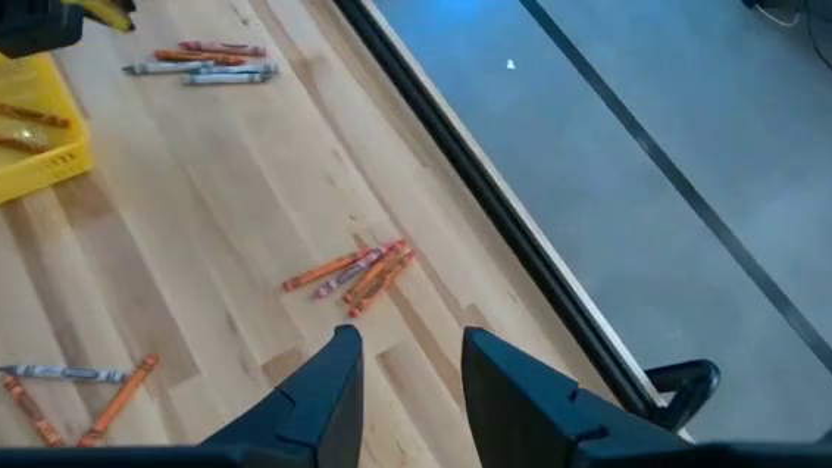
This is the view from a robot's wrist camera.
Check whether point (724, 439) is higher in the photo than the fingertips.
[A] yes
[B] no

B

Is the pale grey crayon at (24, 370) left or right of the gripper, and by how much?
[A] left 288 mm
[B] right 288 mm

A

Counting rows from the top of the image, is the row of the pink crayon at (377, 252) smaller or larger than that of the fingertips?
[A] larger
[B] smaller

B

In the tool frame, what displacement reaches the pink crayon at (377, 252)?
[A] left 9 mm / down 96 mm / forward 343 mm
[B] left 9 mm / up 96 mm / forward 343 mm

A

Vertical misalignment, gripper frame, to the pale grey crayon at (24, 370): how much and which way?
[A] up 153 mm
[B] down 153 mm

B

